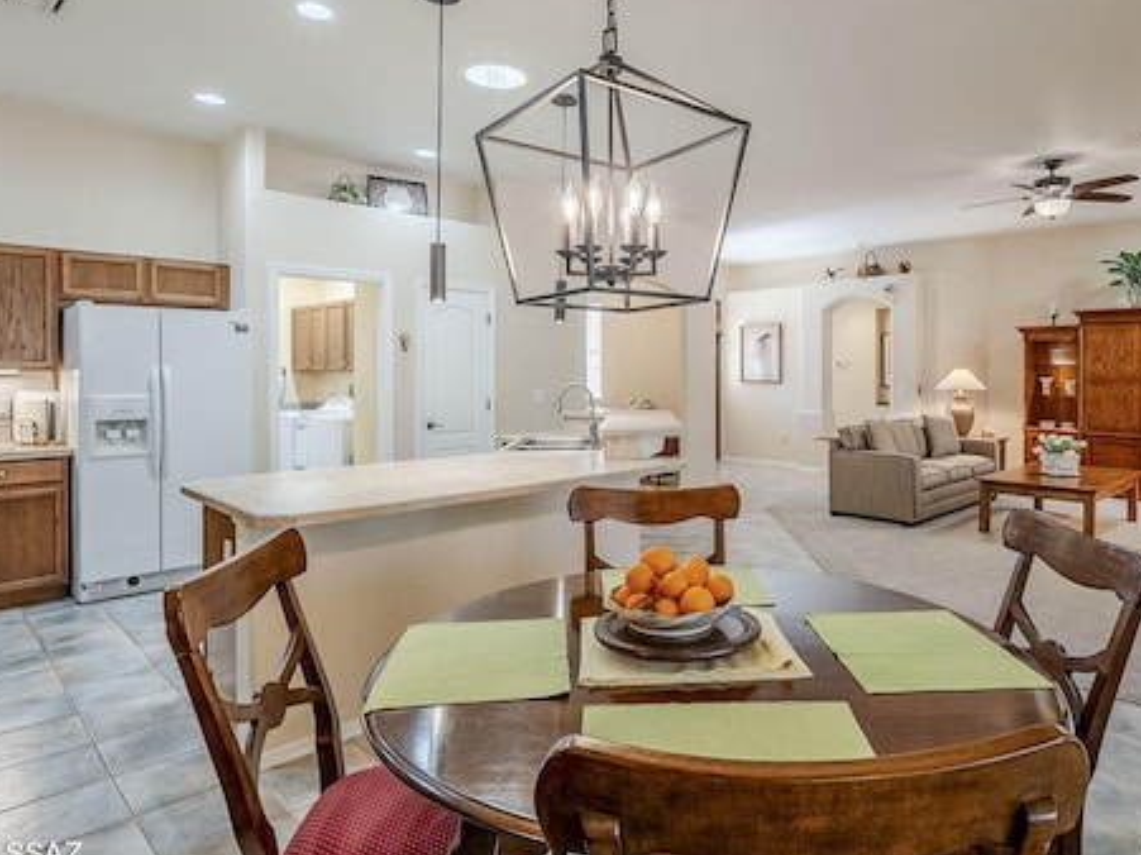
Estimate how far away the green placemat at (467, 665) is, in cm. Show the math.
Edges: (371, 677), (568, 663)
Real size ≈ 36.2 cm
Apparent size = sqrt((568 - 371)^2 + (677 - 663)^2) = 197 px
Focal length ≈ 740 px
Depth = focal length * real size / apparent size = 740 * 36.2 / 197 = 136.0 cm
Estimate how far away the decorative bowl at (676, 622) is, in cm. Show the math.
Edges: (608, 615), (725, 612)
Real size ≈ 22.0 cm
Apparent size = sqrt((725 - 608)^2 + (615 - 612)^2) = 117 px
Depth = focal length * real size / apparent size = 740 * 22.0 / 117 = 139.1 cm
